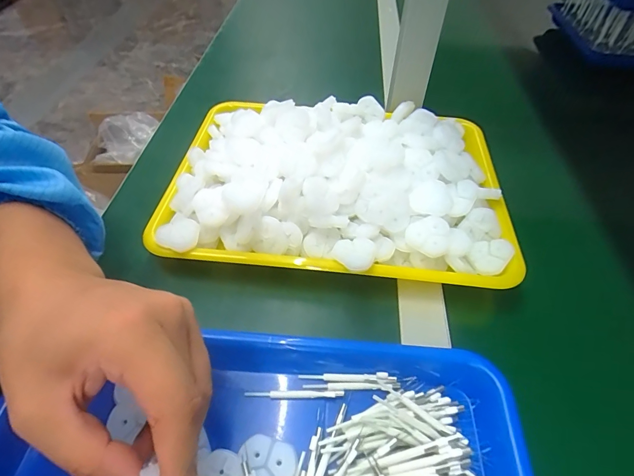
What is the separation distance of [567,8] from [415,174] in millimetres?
672

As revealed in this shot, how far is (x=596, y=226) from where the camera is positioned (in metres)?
0.42

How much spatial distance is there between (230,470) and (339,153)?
0.861ft

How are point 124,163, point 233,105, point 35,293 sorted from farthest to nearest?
point 124,163
point 233,105
point 35,293

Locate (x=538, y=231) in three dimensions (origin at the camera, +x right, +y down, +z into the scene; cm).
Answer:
(26.5, -0.8, 44.7)

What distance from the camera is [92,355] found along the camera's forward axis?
0.534 feet

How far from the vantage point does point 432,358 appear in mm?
266

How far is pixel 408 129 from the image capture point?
39.4 cm

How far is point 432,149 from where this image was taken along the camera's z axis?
14.64 inches

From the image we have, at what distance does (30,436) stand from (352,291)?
230 millimetres

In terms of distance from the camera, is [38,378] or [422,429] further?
[422,429]

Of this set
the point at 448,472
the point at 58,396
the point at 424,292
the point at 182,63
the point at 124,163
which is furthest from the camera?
the point at 182,63

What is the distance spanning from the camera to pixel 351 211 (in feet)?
1.12

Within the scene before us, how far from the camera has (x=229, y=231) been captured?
34.1cm

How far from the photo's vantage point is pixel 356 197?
0.34 m

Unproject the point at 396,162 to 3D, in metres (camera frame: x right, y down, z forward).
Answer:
(0.075, -0.070, 0.348)

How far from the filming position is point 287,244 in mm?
332

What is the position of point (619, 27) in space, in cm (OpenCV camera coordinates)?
(50.1, -34.8, 61.8)

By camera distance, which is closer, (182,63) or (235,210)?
(235,210)

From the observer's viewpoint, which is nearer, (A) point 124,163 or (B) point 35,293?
(B) point 35,293

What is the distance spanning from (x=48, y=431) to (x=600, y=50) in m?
0.87

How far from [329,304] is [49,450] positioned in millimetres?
210

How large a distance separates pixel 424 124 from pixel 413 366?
25.0 cm
